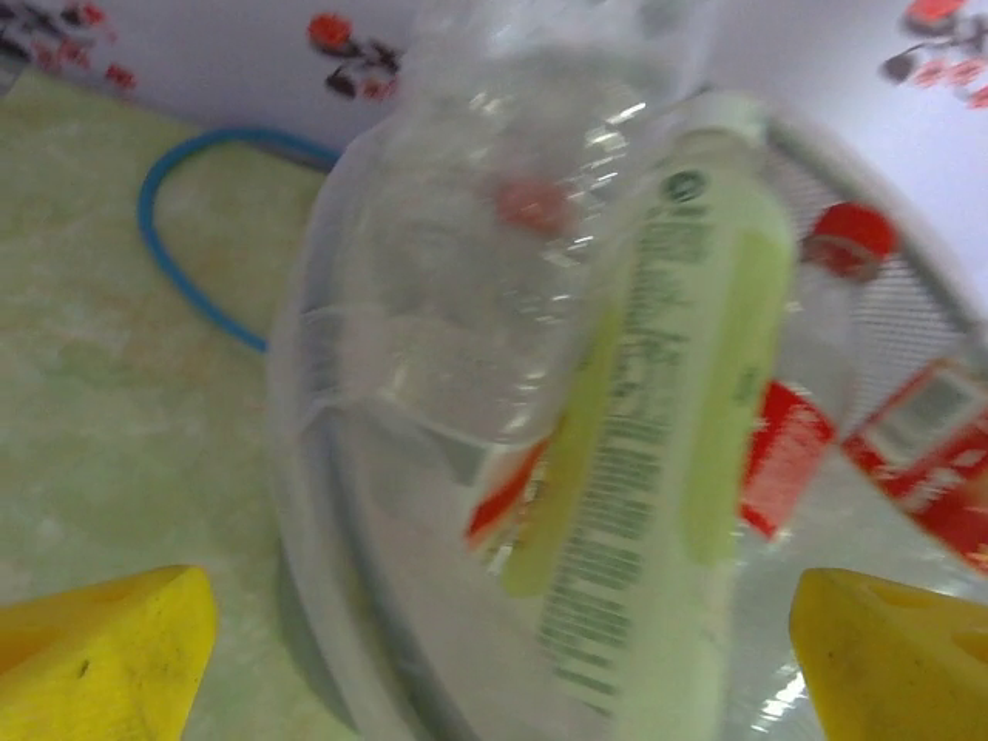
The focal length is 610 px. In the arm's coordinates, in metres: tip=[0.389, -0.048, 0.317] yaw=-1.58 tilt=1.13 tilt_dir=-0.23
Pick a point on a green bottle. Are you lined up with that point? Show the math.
Green bottle: pixel (664, 463)
Going straight down, the gripper lands at: (460, 583)
Offset right in the picture ≈ 0.059 m
Offset up in the picture ≈ 0.039 m
Picture right, in the arm's axes = (cos(yaw), sin(yaw)) = (cos(-1.58), sin(-1.58)) = (-0.009, -1.000)
Picture up, in the arm's axes = (-sin(yaw), cos(yaw)) = (1.000, -0.009)
Move = offset right × picture right + offset up × picture up = 0.059 × (-0.009, -1.000) + 0.039 × (1.000, -0.009) = (0.038, -0.059) m
Goal = tip + move = (0.389, -0.048) + (0.038, -0.059) = (0.427, -0.107) m
Length of the move = √(0.038² + (-0.059)²) = 0.070 m
Lined up (within 0.02 m)? 0.070 ≥ 0.02, so no
